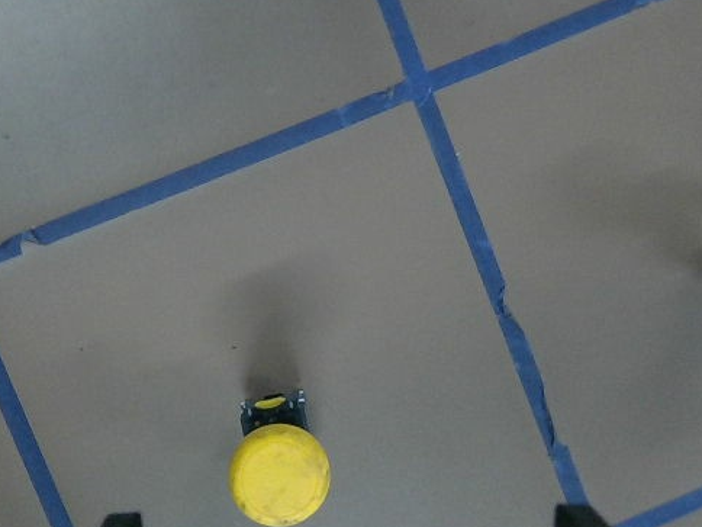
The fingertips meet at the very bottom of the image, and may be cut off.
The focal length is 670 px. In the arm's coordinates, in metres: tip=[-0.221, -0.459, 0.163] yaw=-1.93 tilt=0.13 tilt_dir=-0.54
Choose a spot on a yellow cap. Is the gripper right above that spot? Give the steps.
Yellow cap: at (280, 469)
Going straight down, the gripper lands at: (313, 406)
Error right in the image ≈ -0.016 m
Error up in the image ≈ -0.011 m
Image right, in the arm's axes = (cos(yaw), sin(yaw)) = (cos(-1.93), sin(-1.93)) = (-0.352, -0.936)
Image up, in the arm's axes = (-sin(yaw), cos(yaw)) = (0.936, -0.352)
Move = error right * image right + error up * image up = -0.016 * (-0.352, -0.936) + (-0.011) * (0.936, -0.352) = (-0.005, 0.019) m
Target = tip + move = (-0.221, -0.459) + (-0.005, 0.019) = (-0.226, -0.440) m
Distance to move = sqrt((-0.005)^2 + 0.019^2) = 0.01965 m
Lined up (within 0.02 m)? 0.01965 < 0.02, so yes
